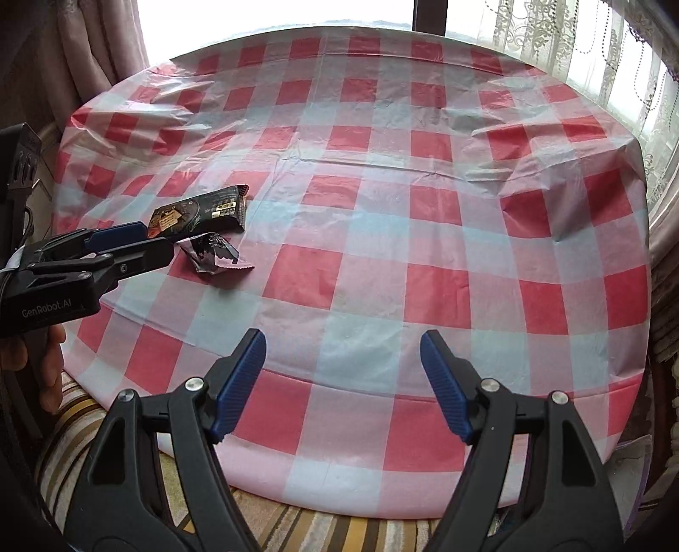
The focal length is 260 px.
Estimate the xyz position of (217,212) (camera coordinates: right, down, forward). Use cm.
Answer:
(-12.9, -5.2, 24.1)

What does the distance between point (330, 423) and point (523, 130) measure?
1.252ft

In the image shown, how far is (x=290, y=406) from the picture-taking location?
6.06 inches

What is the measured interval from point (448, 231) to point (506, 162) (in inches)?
5.56

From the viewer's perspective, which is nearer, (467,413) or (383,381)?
(467,413)

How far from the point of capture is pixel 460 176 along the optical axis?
0.29m

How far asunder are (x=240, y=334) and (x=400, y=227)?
0.562 feet

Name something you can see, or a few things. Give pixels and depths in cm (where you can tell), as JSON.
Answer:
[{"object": "round table", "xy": [424, 276], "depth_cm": 21.2}, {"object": "packet", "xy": [199, 212], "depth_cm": 24.4}, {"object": "striped rug", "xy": [296, 527]}]

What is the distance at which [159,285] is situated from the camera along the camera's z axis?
0.21 metres

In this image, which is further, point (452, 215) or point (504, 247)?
point (452, 215)

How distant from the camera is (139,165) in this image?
1.128 feet

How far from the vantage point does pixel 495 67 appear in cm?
30.9

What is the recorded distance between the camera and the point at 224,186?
291 millimetres

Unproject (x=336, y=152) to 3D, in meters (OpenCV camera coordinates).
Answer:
(-0.009, -0.144, 0.318)

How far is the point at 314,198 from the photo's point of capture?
270 mm

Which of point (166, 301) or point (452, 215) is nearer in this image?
point (166, 301)

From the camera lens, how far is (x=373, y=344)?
18.1cm
